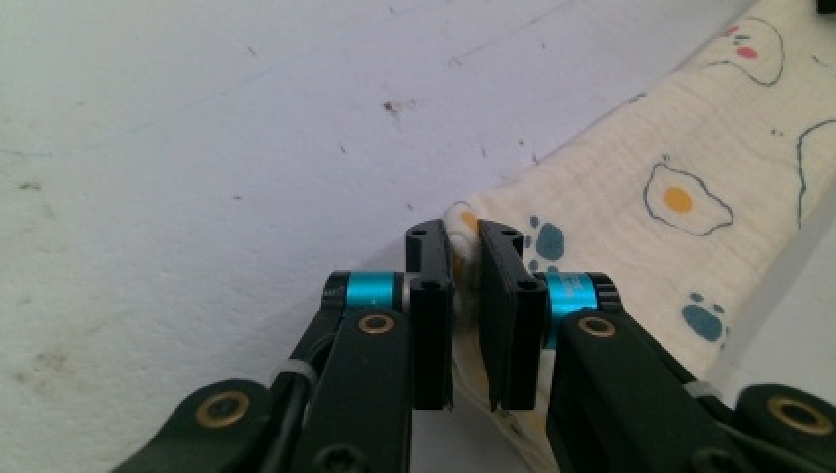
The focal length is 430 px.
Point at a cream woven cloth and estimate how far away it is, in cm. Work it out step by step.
Pixel: (669, 202)
Endpoints: (594, 126), (728, 328)
Apparent span = sqrt((728 - 594)^2 + (328 - 126)^2) = 242 px
Actual span ≈ 8.8 cm
Distance = focal length * actual span / apparent span = 430 * 8.8 / 242 = 15.6 cm
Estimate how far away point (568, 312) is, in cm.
8.0
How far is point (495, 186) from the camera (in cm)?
15.4
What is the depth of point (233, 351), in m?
0.114
